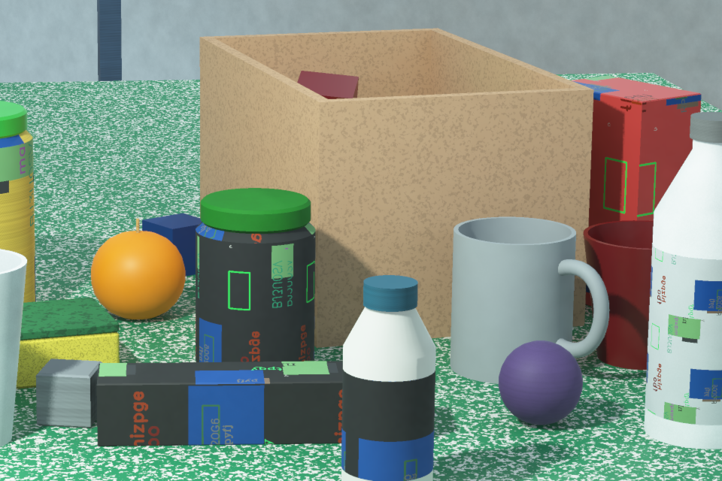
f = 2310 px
Prompt: Estimate the distance that separates the bottle at column 388, row 387 and the ball at column 540, row 382. Answer in a sentence.
Response: The direct distance between the bottle at column 388, row 387 and the ball at column 540, row 382 works out to 0.5 ft.

Prompt: The ball at column 540, row 382 or the spot at pixel column 97, row 168, which one's closer? Answer in a sentence.
Response: Of the spot at pixel column 97, row 168 and the ball at column 540, row 382, the camera is closer to the ball at column 540, row 382.

Prompt: For this photo, is the spot at pixel column 32, row 123 or the box at column 219, row 403 closer to the camera? Answer in a sentence.
Response: In this photo, of the spot at pixel column 32, row 123 and the box at column 219, row 403, the one closer to the camera is the box at column 219, row 403.

Prompt: how far the spot at pixel column 706, row 171 from the box at column 219, row 403
Answer in a sentence.
Response: The Euclidean distance from the spot at pixel column 706, row 171 to the box at column 219, row 403 measures 1.0 ft.

Prompt: Need depth of the spot at pixel column 65, row 442 from the camera. Answer in a sentence.
Response: The distance from the camera to the spot at pixel column 65, row 442 comes out to 4.5 ft.

Prompt: Looking at this photo, what's the depth of the spot at pixel column 644, row 324? Answer in a sentence.
Response: The spot at pixel column 644, row 324 lies at roughly 5.0 ft from the camera.

Prompt: The bottle at column 388, row 387 — depth? Answer in a sentence.
Response: The range from the camera to the bottle at column 388, row 387 is 4.1 ft.

